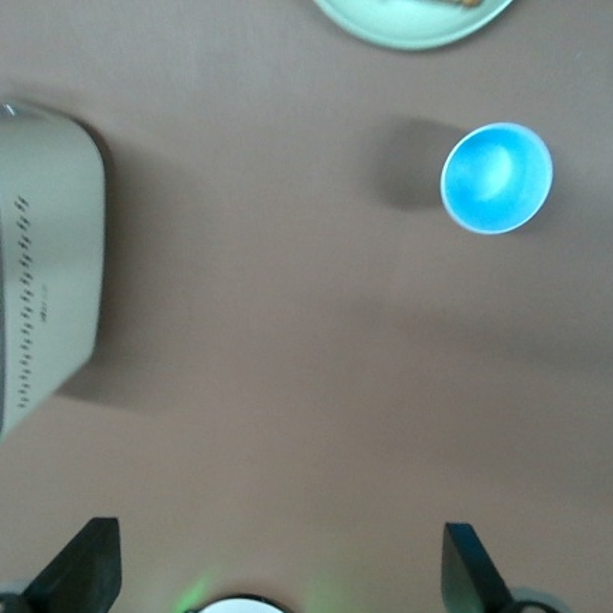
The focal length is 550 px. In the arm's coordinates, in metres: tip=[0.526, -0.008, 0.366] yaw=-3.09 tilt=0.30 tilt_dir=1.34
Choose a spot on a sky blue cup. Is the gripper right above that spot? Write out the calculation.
Sky blue cup: pixel (495, 177)
Spot straight below the gripper: (338, 263)
Gap right in the picture ≈ 0.134 m
Gap up in the picture ≈ 0.077 m
Picture right, in the arm's axes = (cos(yaw), sin(yaw)) = (cos(-3.09), sin(-3.09)) = (-0.999, -0.052)
Picture up, in the arm's axes = (-sin(yaw), cos(yaw)) = (0.052, -0.999)
Move = gap right · picture right + gap up · picture up = 0.134 · (-0.999, -0.052) + 0.077 · (0.052, -0.999) = (-0.130, -0.084) m
Target = tip + move = (0.526, -0.008) + (-0.130, -0.084) = (0.396, -0.092) m
Distance to move = √((-0.130)² + (-0.084)²) = 0.155 m
Lined up (within 0.02 m)? 0.155 ≥ 0.02, so no
